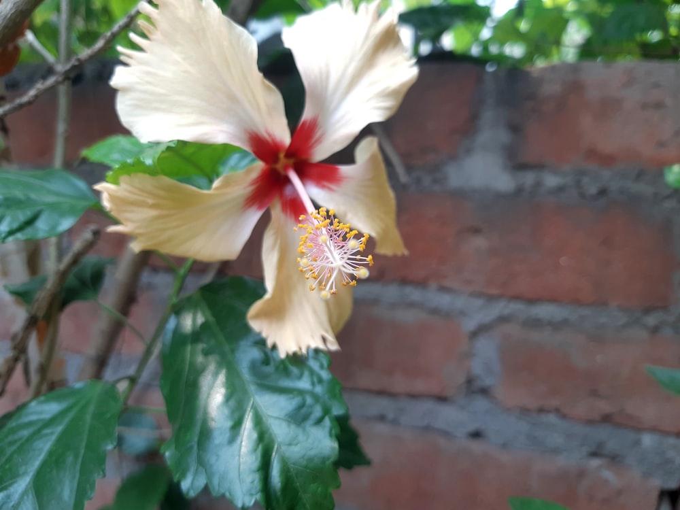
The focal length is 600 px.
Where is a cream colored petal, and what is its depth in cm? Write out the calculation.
Pixel: (184, 214)
Opposite edges: (104, 206), (256, 221)
Apparent span = √((256 - 104)² + (221 - 206)²) = 153 px
Physical span ≈ 6.3 cm
Depth = focal length × physical span / apparent span = 600 × 6.3 / 153 = 24.7 cm
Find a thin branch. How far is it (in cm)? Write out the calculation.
Pixel: (111, 320)
Opposite edges: (86, 379), (139, 252)
Apparent span = √((139 - 86)² + (379 - 252)²) = 138 px
Physical span ≈ 8.3 cm
Depth = focal length × physical span / apparent span = 600 × 8.3 / 138 = 36.1 cm
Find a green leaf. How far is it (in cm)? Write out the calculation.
Pixel: (188, 163)
Opposite edges: (106, 175), (254, 158)
Apparent span = √((254 - 106)² + (175 - 158)²) = 149 px
Physical span ≈ 6.7 cm
Depth = focal length × physical span / apparent span = 600 × 6.7 / 149 = 27.0 cm
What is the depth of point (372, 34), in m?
0.251
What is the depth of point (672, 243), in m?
0.334
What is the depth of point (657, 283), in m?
0.336
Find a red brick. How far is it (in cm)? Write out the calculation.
Pixel: (401, 351)
Opposite edges: (340, 345), (468, 358)
Apparent span = √((468 - 340)² + (358 - 345)²) = 129 px
Physical span ≈ 8.1 cm
Depth = focal length × physical span / apparent span = 600 × 8.1 / 129 = 37.7 cm
